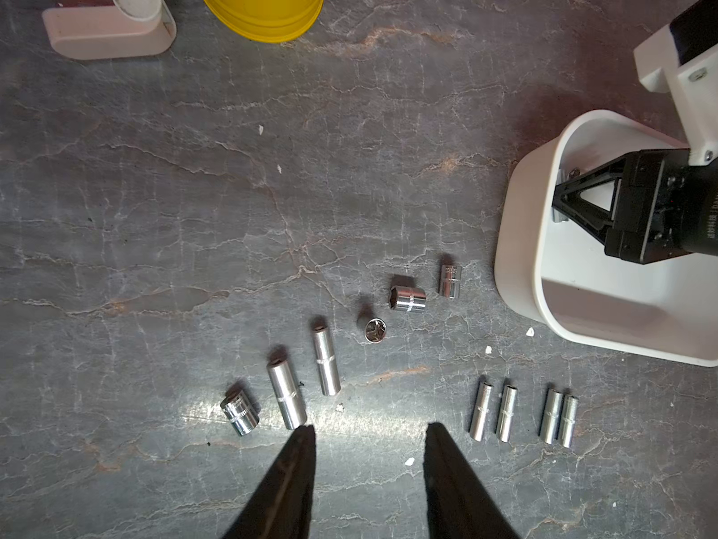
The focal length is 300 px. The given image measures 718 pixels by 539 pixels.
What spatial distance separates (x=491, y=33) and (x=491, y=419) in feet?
1.089

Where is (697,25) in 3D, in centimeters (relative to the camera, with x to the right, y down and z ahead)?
(20.8, -14.0, 17.7)

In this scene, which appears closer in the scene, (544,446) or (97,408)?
(97,408)

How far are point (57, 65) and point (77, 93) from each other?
0.71 inches

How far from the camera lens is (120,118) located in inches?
8.14

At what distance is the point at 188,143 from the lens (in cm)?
21.6

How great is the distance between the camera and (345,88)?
0.240m

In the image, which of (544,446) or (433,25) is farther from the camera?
(544,446)

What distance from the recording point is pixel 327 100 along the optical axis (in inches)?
9.33

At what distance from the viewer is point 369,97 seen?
245 millimetres

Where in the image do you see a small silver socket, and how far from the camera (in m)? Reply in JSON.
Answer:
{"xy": [558, 218], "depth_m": 0.284}

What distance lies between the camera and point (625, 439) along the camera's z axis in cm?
32.2

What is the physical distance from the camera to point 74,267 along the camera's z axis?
204 millimetres

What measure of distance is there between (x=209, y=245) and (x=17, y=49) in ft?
0.509

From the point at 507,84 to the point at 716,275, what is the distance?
0.274 m

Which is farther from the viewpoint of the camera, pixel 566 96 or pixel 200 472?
pixel 566 96

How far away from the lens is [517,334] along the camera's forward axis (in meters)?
0.285

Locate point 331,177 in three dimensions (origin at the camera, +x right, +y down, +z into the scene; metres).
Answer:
(-0.021, -0.068, 0.240)
